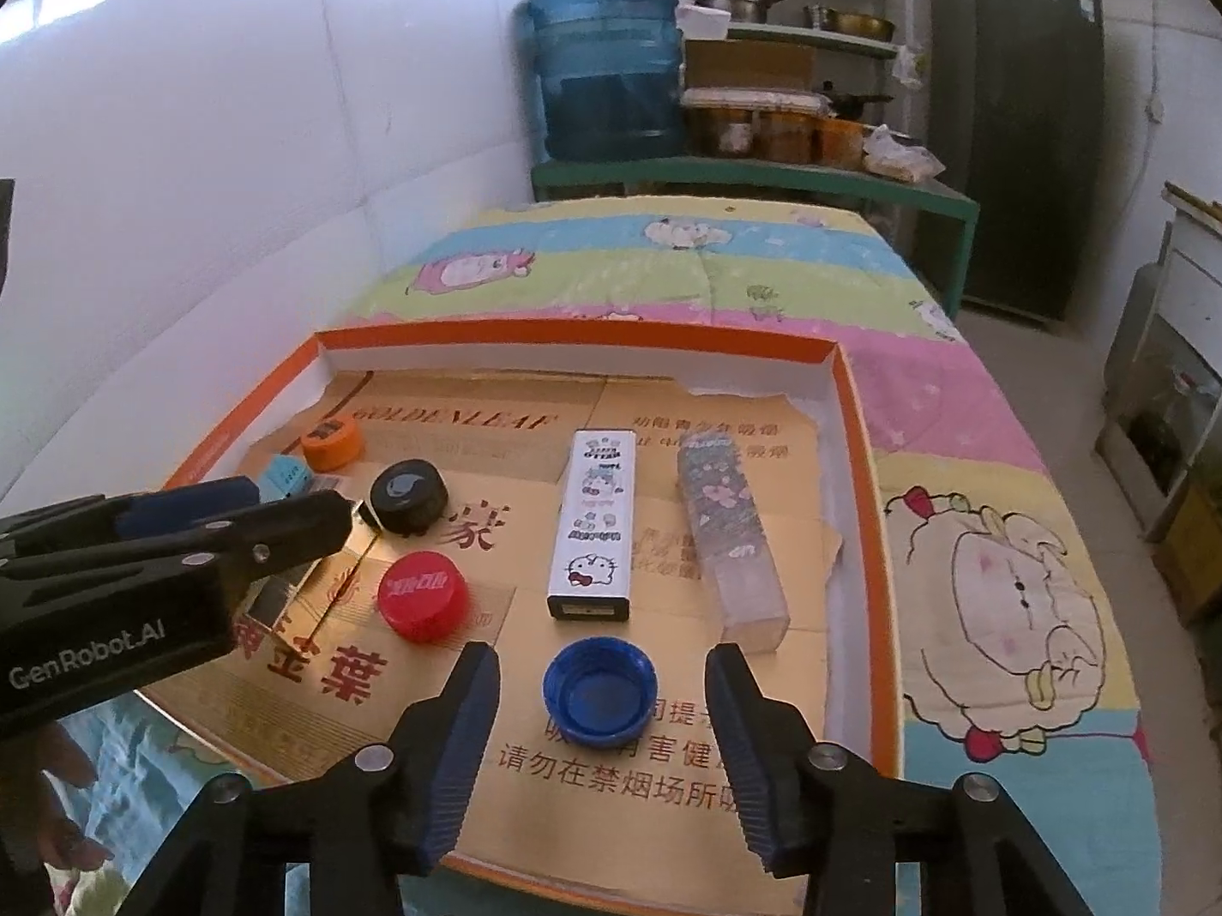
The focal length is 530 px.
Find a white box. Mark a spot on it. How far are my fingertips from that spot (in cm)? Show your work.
Where the fingertips would meet: at (611, 663), depth ~ 12.9 cm
White box: at (589, 575), depth ~ 15.9 cm
Forward = object depth - fingertip depth = 15.9 - 12.9 = 3.0 cm
Right of the fingertips ~ -0.6 cm
Down from the fingertips ~ -1.9 cm
Distance = sqrt(forward**2 + right**2 + down**2) = sqrt(3.0**2 + (-0.6)**2 + (-1.9)**2) = 3.6 cm
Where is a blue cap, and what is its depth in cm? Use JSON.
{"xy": [598, 683], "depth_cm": 14.2}
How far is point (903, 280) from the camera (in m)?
0.364
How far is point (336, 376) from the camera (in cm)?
29.5
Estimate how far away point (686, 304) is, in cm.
32.4
